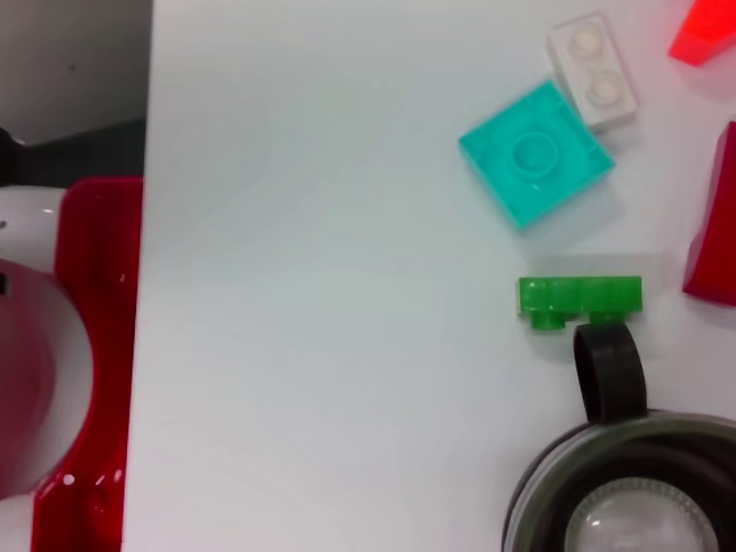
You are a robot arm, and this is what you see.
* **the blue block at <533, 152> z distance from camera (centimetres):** 23.2
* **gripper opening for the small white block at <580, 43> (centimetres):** 1.8
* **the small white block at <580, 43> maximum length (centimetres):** 3.5
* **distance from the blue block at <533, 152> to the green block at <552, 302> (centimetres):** 4.5
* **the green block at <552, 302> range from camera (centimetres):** 21.6
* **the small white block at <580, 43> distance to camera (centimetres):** 24.1
